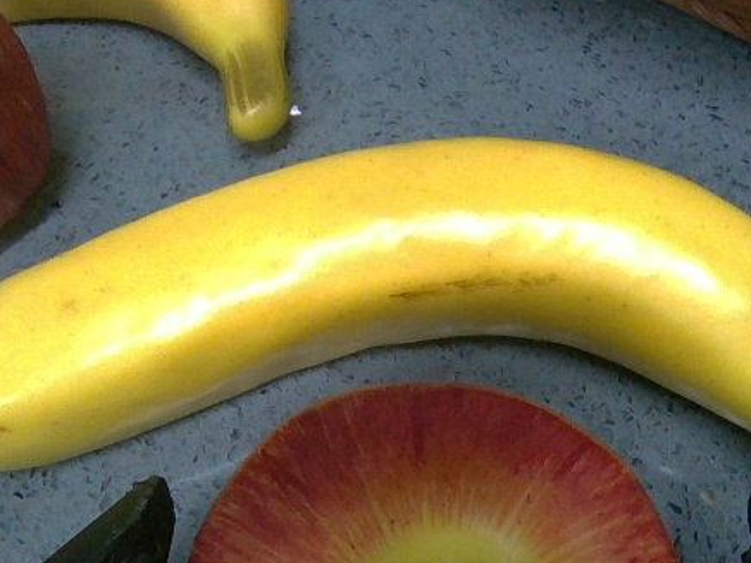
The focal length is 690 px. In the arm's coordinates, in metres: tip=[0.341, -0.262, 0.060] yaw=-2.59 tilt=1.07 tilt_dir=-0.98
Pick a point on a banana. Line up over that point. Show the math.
Banana: at (307, 264)
Going straight down, the gripper lands at: (445, 488)
Error right in the image ≈ -0.024 m
Error up in the image ≈ 0.044 m
Image right, in the arm's axes = (cos(yaw), sin(yaw)) = (cos(-2.59), sin(-2.59)) = (-0.852, -0.524)
Image up, in the arm's axes = (-sin(yaw), cos(yaw)) = (0.524, -0.852)
Move = error right × image right + error up × image up = -0.024 × (-0.852, -0.524) + 0.044 × (0.524, -0.852) = (0.044, -0.025) m
Target = tip + move = (0.341, -0.262) + (0.044, -0.025) = (0.385, -0.287) m
Length of the move = √(0.044² + (-0.025)²) = 0.051 m
Lined up already (within 0.02 m)? 0.051 ≥ 0.02, so no
